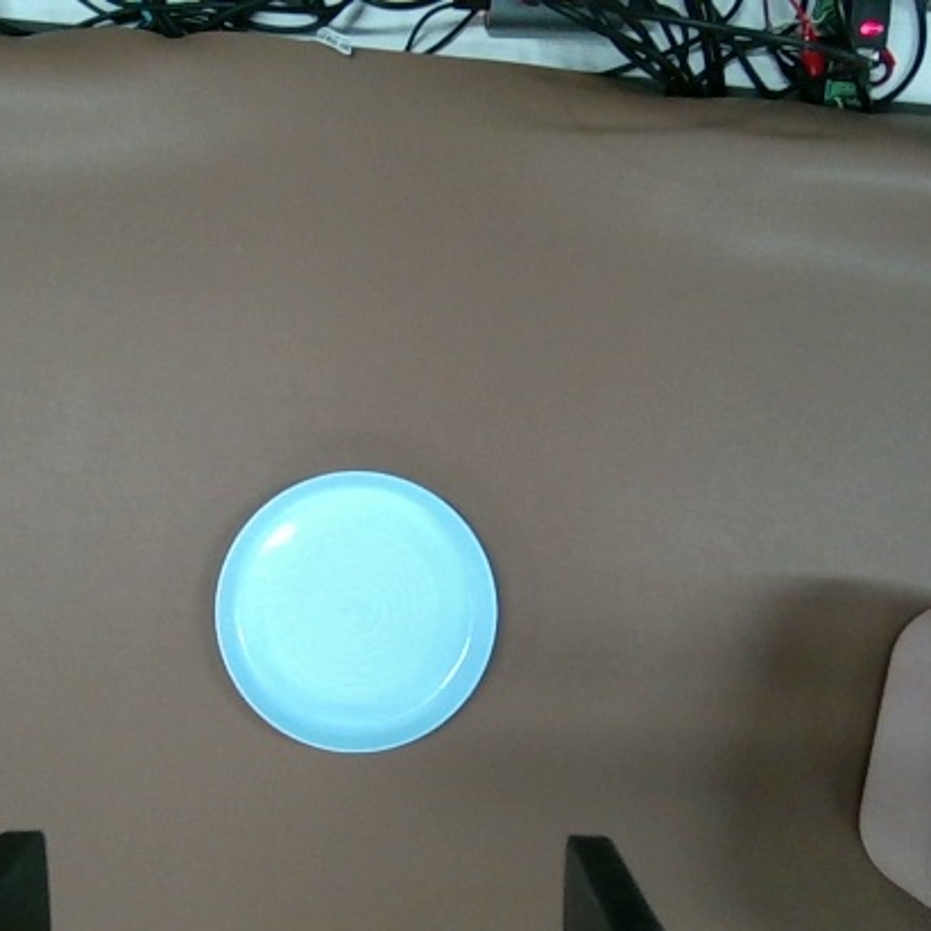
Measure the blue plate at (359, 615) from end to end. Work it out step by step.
Real size ~ 18.9 cm
Opposite edges: (255, 511), (456, 712)
Size in pixels = sqrt((456 - 255)**2 + (712 - 511)**2) = 284 px
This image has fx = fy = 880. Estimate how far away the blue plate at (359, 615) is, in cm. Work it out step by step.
Distance from the camera = focal length * real size / size in pixels = 880 * 18.9 / 284 = 58.6 cm
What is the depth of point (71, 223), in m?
0.600
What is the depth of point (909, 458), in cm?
60.8
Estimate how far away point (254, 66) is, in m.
0.604
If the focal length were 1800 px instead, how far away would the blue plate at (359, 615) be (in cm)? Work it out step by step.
Distance from the camera = focal length * real size / size in pixels = 1800 * 18.9 / 284 = 119.8 cm
